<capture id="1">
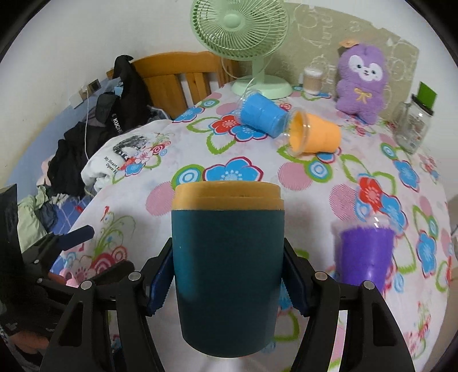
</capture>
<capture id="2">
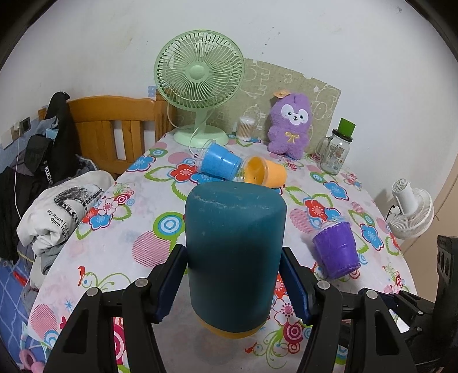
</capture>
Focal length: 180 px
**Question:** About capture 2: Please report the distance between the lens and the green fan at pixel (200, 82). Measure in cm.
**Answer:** 35.7 centimetres

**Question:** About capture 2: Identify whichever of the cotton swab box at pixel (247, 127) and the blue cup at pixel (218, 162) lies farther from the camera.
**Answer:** the cotton swab box

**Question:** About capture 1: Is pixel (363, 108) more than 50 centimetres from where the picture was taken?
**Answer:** no

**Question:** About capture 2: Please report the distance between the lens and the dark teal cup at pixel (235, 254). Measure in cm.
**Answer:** 8.5 centimetres

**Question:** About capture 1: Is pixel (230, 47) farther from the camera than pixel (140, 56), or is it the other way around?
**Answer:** pixel (140, 56)

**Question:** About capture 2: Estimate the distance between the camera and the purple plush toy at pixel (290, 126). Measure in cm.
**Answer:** 50.6 centimetres

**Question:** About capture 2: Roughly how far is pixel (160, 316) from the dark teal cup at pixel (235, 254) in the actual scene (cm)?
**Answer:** 4.9 centimetres

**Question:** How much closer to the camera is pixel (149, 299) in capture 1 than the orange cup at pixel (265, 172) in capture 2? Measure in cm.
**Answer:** 26.0 centimetres

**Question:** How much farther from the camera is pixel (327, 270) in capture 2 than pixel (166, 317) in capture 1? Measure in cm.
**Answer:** 5.7 centimetres

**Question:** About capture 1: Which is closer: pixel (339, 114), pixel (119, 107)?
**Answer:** pixel (339, 114)

